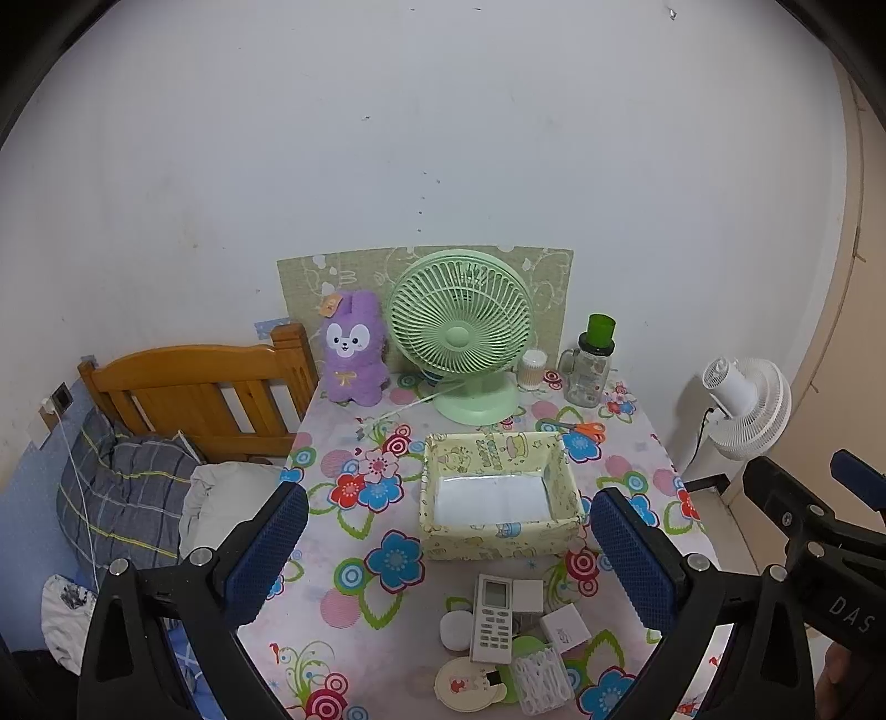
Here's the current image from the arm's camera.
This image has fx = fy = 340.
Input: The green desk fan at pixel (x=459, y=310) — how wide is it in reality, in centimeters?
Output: ~21.1 centimeters
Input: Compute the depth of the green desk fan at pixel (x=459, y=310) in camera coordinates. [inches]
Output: ~17.7 inches
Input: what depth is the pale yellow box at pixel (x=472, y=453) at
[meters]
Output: ~0.495 meters
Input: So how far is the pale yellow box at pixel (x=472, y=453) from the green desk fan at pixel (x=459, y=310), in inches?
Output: ~8.1 inches
